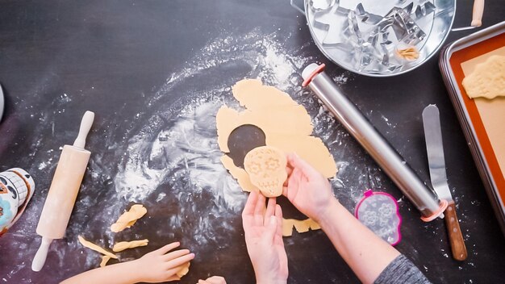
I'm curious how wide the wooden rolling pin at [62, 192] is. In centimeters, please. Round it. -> 5 cm
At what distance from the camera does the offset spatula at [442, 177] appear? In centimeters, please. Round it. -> 107 cm
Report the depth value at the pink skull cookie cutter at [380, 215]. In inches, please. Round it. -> 43 in
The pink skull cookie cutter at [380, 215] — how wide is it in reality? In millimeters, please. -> 75 mm
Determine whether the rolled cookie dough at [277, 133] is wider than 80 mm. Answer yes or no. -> yes
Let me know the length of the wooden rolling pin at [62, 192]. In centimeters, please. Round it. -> 32 cm
